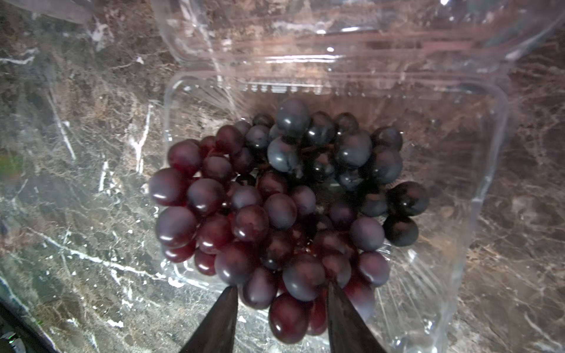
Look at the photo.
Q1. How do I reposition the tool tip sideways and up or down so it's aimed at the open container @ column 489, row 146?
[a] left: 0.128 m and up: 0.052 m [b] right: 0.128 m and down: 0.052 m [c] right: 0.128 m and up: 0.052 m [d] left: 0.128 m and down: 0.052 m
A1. c

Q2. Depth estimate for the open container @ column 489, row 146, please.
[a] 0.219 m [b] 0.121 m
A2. b

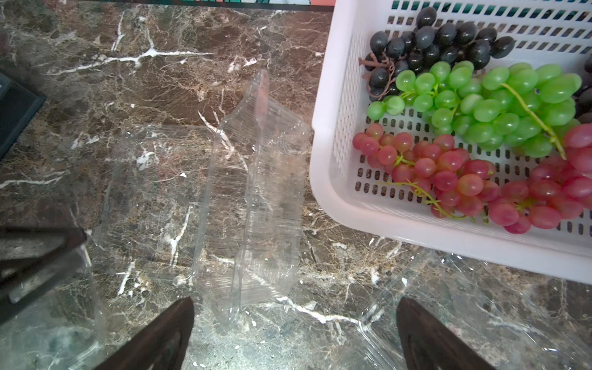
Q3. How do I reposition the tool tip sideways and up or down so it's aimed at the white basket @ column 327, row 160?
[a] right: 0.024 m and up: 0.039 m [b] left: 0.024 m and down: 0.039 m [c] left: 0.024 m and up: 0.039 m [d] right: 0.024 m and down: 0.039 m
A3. a

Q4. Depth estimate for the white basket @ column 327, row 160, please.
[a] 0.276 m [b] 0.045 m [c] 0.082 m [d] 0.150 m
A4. d

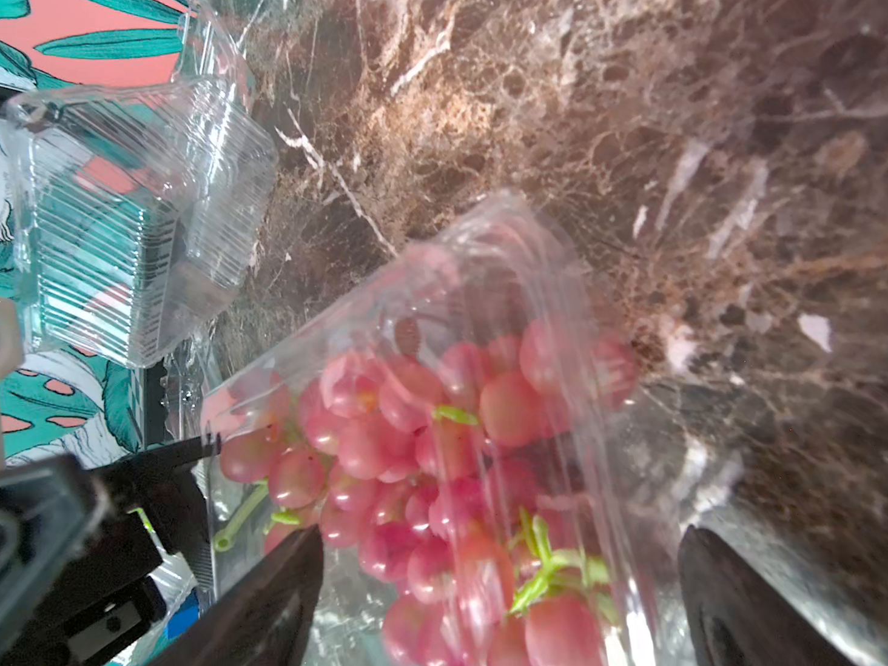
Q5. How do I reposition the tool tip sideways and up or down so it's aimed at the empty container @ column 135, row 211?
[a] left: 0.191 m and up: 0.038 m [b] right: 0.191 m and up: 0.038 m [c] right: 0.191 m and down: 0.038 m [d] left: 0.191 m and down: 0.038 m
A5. a

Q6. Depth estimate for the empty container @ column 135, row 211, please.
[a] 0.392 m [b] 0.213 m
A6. b

